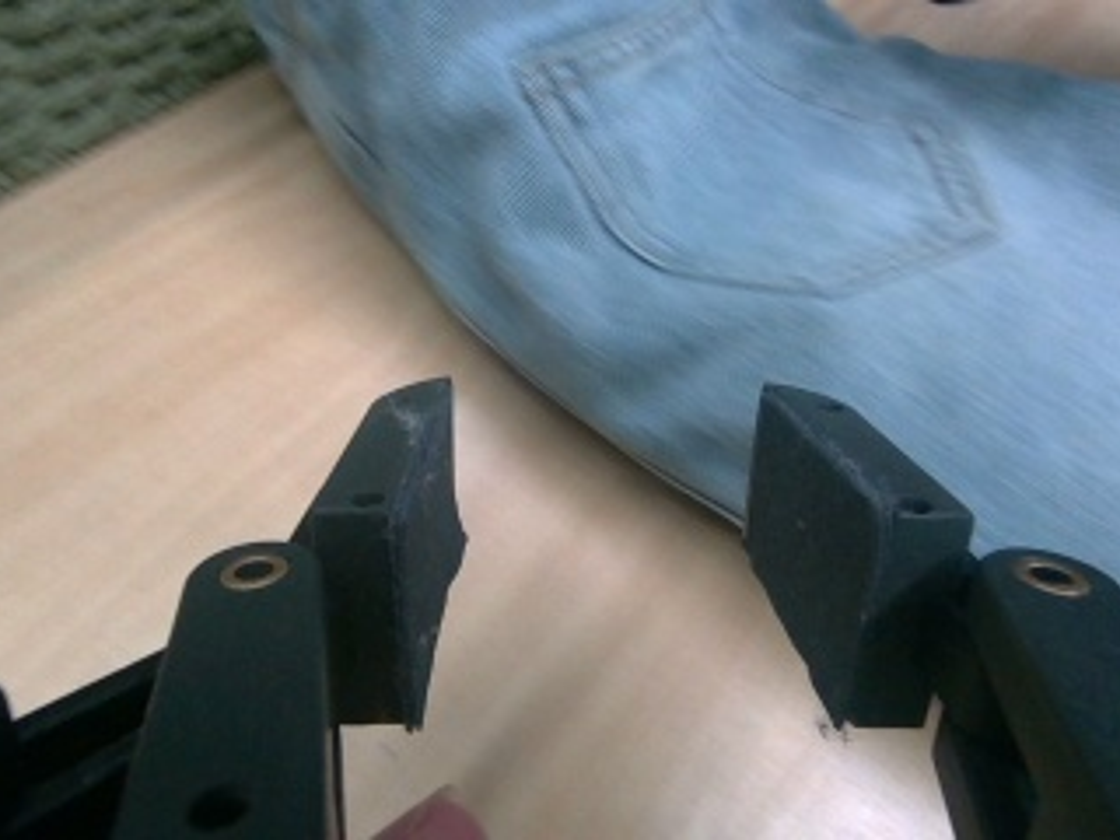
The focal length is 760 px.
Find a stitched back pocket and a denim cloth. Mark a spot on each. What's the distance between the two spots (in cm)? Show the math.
Stitched back pocket: at (778, 190), depth ≈ 18.3 cm
Denim cloth: at (719, 201), depth ≈ 18.0 cm
Gap in the image plane ≈ 1.6 cm
Depth gap = 18.3 − 18.0 = 0.3 cm
Distance = √(gap in the image plane² + depth gap²) = √(1.6² + 0.3²) = 1.6 cm
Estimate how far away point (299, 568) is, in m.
0.071
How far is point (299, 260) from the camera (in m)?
0.208
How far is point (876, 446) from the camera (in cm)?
8.6
